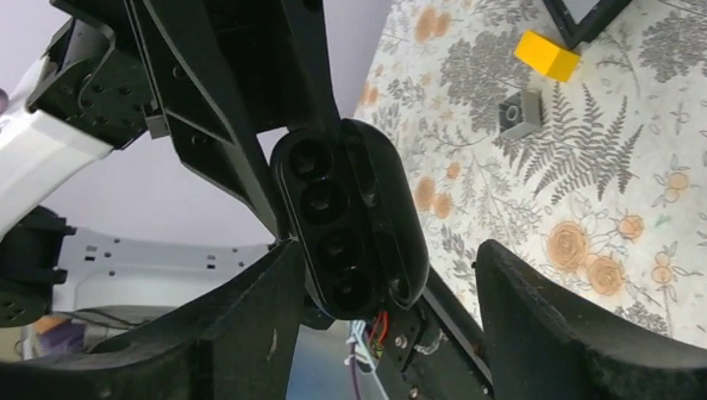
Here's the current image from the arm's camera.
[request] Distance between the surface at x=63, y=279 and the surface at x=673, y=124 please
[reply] 0.485 metres
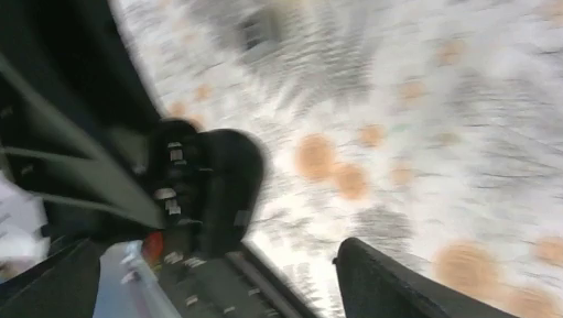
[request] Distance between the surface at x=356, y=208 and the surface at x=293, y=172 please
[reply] 0.072 metres
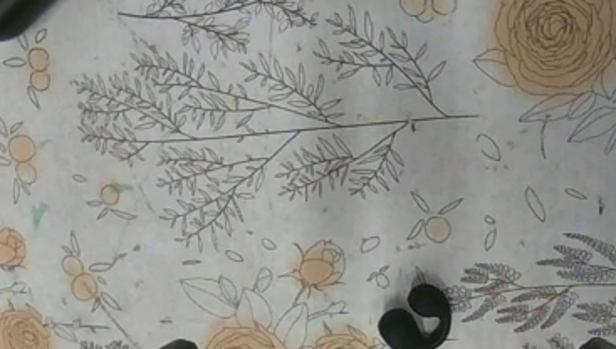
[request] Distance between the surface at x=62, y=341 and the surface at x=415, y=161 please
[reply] 0.173 metres
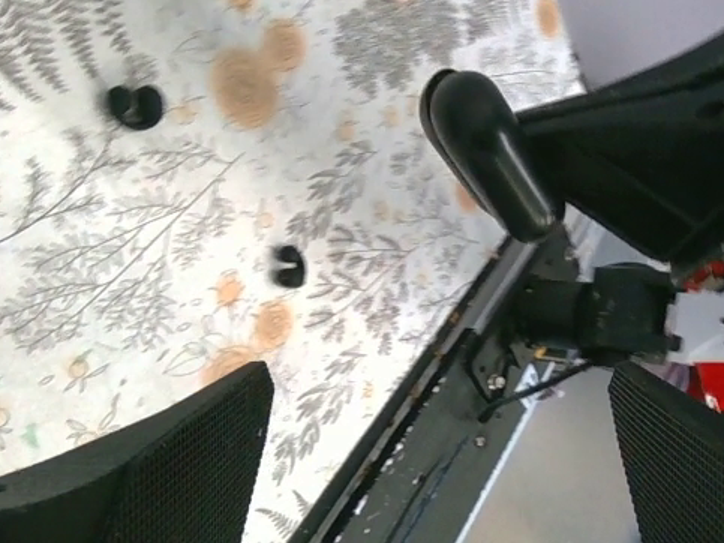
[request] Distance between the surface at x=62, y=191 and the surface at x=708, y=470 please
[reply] 0.314 metres
